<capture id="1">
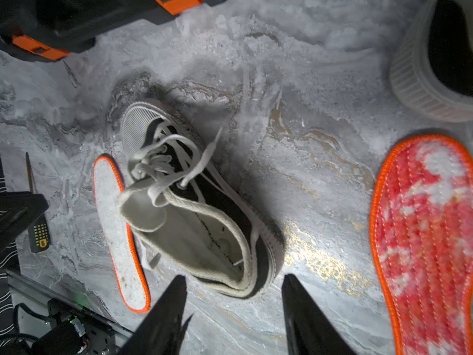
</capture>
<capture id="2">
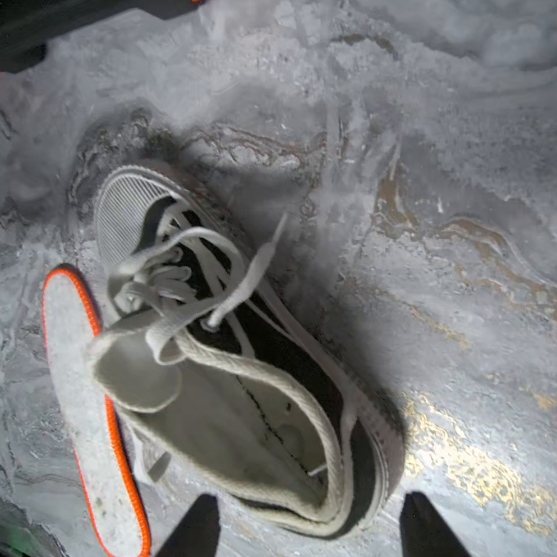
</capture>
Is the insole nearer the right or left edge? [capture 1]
left
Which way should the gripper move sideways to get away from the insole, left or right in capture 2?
right
